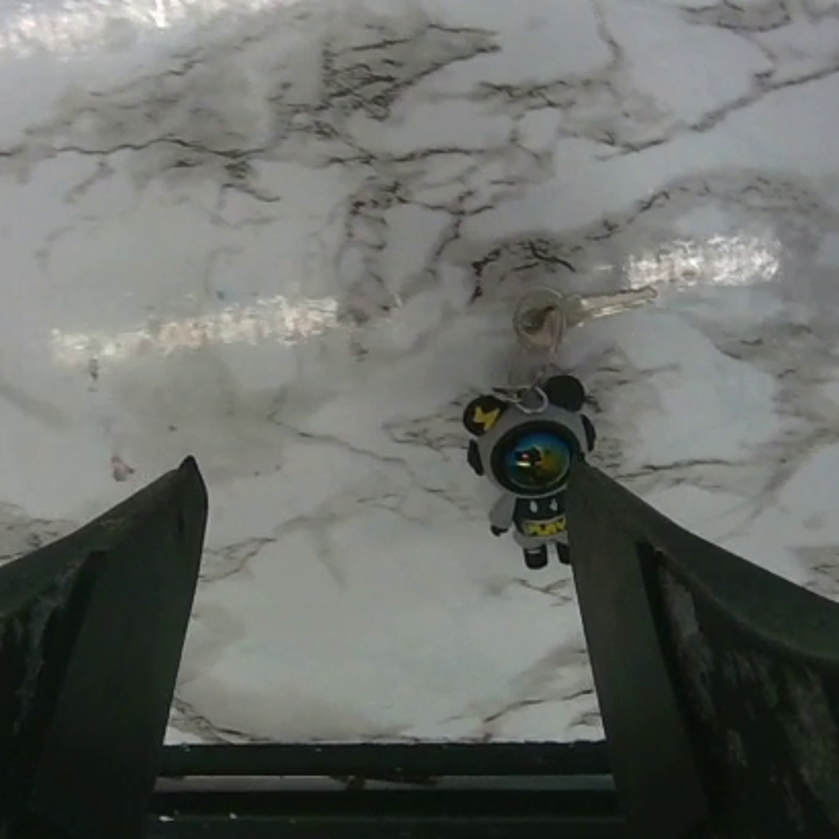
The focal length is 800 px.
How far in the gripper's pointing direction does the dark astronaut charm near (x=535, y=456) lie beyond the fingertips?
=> 2.7 centimetres.
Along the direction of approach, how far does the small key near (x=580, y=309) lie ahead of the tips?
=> 5.9 centimetres.
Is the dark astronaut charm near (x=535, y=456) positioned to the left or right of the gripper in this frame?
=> Right.
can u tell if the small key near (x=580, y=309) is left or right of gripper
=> Right.
